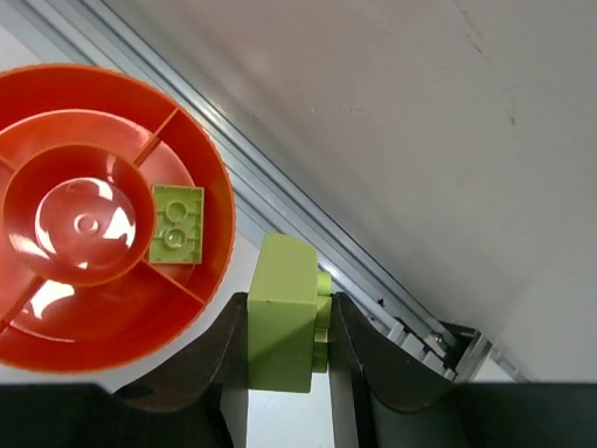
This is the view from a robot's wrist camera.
> Which one is more distant from the lens: the spot at (380, 369) or the spot at (596, 233)? Use a full sentence.
Seen from the camera, of the spot at (380, 369) and the spot at (596, 233) the further one is the spot at (596, 233).
> Which one is more distant from the lens: the spot at (299, 363) or the spot at (14, 211)? Use a full sentence.
Seen from the camera, of the spot at (299, 363) and the spot at (14, 211) the further one is the spot at (14, 211).
> Which one is more distant from the lens: the spot at (490, 234) or the spot at (26, 207)? Use a full sentence.
Seen from the camera, of the spot at (490, 234) and the spot at (26, 207) the further one is the spot at (490, 234).
